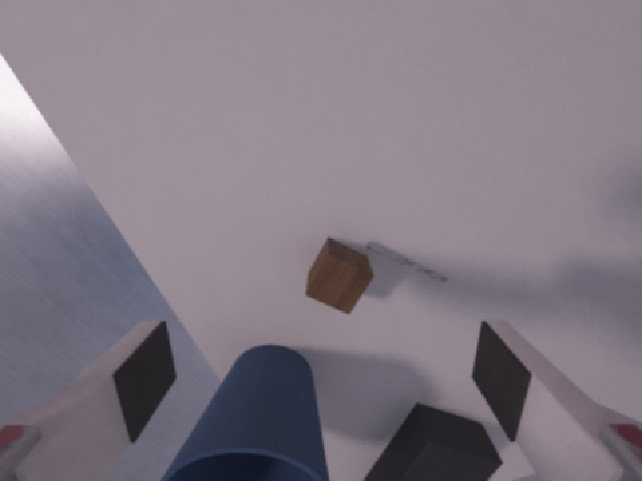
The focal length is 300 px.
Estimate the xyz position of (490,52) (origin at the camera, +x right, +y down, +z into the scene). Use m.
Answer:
(0.094, -0.103, 0.164)

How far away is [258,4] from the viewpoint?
0.522 ft

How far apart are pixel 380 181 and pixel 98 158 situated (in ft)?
0.560

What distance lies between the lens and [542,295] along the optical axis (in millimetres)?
216

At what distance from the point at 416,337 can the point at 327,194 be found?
12.9 cm

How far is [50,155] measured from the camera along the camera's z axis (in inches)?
7.36

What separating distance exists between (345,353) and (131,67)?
0.751 feet

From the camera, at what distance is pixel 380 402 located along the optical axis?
0.828 feet

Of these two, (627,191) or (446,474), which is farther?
(446,474)

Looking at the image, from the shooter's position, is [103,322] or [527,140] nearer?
[527,140]

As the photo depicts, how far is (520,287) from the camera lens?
214 millimetres

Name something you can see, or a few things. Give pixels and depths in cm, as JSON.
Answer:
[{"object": "block", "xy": [339, 275], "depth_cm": 17.9}, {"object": "cup", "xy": [257, 422], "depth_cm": 15.9}, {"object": "box", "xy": [436, 449], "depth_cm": 22.2}]

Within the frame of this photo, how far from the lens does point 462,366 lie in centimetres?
23.9

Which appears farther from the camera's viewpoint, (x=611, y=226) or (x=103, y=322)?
(x=103, y=322)

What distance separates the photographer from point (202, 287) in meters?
0.217

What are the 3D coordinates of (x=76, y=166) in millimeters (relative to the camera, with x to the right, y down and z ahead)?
(-146, -45, 189)

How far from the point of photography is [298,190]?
19.2 cm

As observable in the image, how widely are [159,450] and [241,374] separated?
0.496 feet
